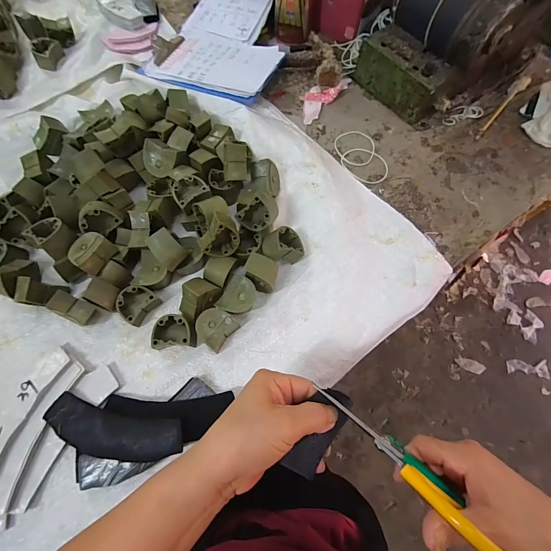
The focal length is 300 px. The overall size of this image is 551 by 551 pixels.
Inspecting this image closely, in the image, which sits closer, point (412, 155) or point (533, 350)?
point (412, 155)

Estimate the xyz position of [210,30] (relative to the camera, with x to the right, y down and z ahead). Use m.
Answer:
(-0.122, -0.459, 0.557)

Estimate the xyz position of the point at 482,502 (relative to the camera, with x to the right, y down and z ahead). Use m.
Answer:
(0.159, 0.174, 0.228)

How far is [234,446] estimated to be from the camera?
0.694 ft

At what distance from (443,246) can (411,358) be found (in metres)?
0.737

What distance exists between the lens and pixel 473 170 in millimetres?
472

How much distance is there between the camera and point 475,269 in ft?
3.777

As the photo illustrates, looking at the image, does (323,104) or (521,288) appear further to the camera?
(521,288)

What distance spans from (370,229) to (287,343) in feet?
0.665

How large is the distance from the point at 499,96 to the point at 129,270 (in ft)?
2.200

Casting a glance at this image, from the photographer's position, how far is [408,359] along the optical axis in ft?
3.402

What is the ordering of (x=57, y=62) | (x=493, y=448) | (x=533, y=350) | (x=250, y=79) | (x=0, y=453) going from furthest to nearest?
(x=533, y=350) > (x=493, y=448) > (x=57, y=62) > (x=250, y=79) > (x=0, y=453)

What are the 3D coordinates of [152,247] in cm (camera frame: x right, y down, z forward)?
(-14.4, -3.3, 34.9)

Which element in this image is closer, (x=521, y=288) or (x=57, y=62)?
(x=57, y=62)

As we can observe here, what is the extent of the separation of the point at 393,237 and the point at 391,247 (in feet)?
0.055

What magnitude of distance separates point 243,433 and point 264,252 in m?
0.224

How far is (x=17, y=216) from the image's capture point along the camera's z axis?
38.1 cm

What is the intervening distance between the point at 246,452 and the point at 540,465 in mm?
1202

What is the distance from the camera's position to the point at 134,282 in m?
0.375

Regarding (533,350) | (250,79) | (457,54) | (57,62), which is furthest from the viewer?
(533,350)

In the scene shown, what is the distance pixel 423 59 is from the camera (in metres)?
0.462

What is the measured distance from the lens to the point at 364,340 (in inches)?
14.82

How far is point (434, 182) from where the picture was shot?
0.466 metres
